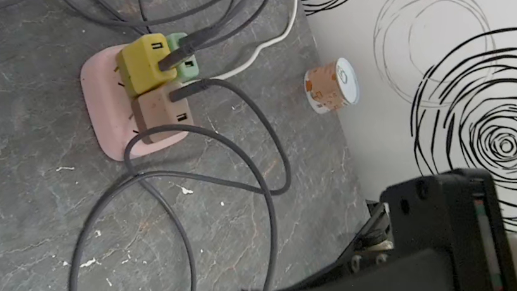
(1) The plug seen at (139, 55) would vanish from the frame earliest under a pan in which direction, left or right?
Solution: right
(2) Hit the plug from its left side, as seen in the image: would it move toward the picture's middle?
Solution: yes
